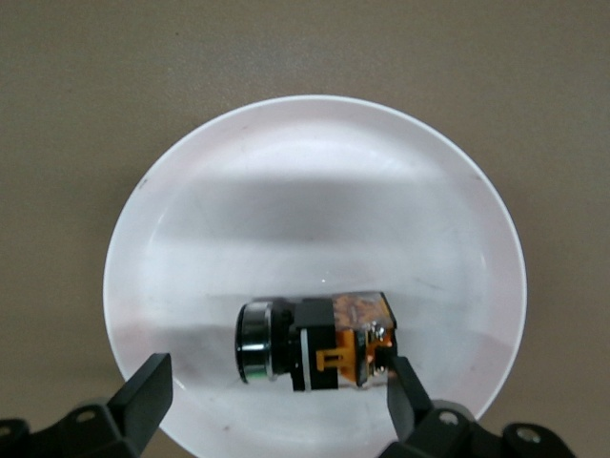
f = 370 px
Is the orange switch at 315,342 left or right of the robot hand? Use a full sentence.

To line up with the orange switch at 315,342, the gripper must shift right.

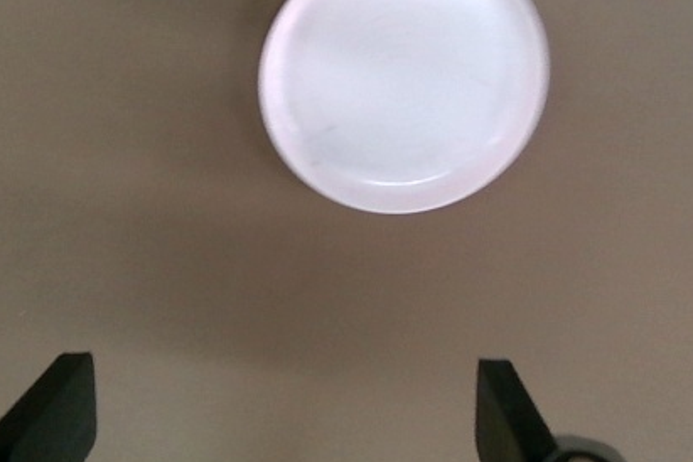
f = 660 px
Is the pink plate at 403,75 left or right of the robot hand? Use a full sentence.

To line up with the pink plate at 403,75, the gripper must shift right.

